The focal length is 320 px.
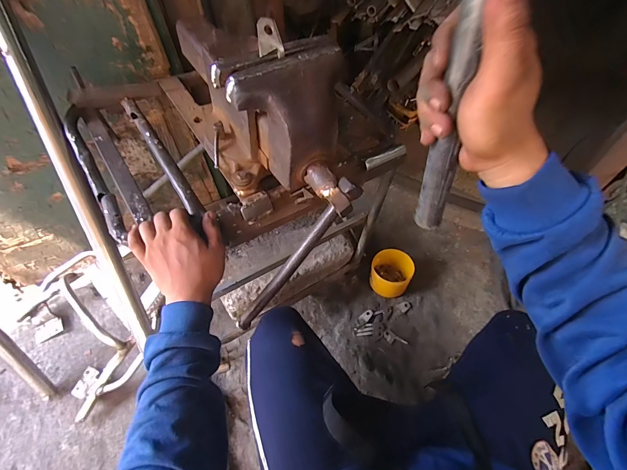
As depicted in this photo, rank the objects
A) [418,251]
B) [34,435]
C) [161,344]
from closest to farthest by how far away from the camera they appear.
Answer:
[161,344], [34,435], [418,251]

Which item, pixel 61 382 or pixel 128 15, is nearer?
pixel 128 15

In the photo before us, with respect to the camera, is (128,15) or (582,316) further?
(128,15)

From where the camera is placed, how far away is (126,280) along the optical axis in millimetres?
597

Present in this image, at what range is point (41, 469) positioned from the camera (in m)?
0.669

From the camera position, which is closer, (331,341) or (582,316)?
(582,316)

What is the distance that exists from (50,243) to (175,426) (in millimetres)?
776

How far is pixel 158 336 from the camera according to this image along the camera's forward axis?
0.337 metres

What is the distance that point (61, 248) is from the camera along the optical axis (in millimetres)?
844

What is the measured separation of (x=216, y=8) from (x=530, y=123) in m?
0.799

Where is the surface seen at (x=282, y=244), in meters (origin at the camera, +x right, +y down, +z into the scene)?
(-0.076, 0.022, 0.775)

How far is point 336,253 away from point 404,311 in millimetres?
278

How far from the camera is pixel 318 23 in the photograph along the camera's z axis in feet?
3.621

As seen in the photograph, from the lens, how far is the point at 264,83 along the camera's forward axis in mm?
330

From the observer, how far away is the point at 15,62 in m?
0.482

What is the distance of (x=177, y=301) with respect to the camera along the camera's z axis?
1.176 ft

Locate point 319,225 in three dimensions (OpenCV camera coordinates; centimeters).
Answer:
(0.7, -1.2, 38.9)

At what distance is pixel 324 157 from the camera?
0.392 m

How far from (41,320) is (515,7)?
1094 millimetres

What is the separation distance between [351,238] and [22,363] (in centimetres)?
78.3

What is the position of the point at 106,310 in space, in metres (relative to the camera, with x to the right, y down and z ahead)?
(-0.555, 0.204, 0.859)

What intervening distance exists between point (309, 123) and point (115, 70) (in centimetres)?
48.6

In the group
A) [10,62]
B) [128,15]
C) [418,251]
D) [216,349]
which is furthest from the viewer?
[418,251]
